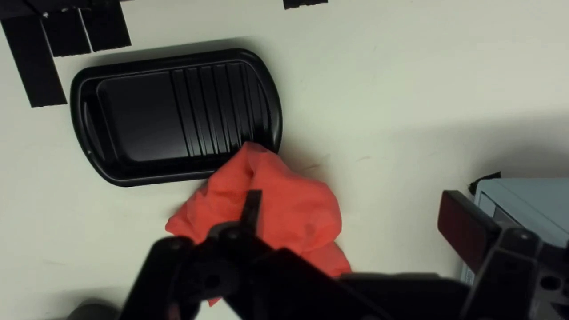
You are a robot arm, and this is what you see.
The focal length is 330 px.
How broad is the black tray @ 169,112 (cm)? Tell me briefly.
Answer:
The true width of the black tray @ 169,112 is 15 cm.
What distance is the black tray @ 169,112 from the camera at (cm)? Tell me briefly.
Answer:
Seen from the camera, the black tray @ 169,112 lies at a depth of 42 cm.
